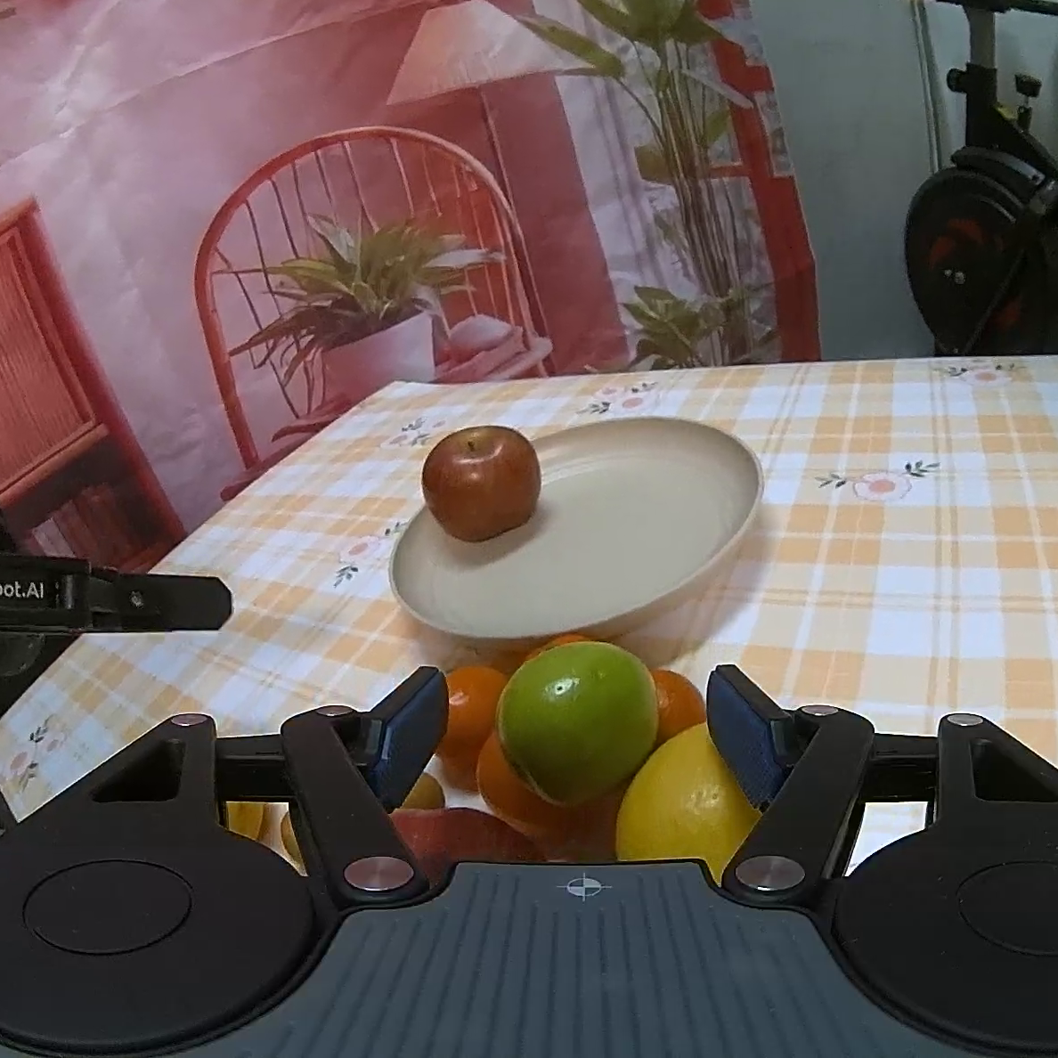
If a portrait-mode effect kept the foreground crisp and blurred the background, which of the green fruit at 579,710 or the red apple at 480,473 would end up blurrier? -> The red apple
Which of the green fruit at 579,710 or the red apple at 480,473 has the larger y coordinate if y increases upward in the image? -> The red apple
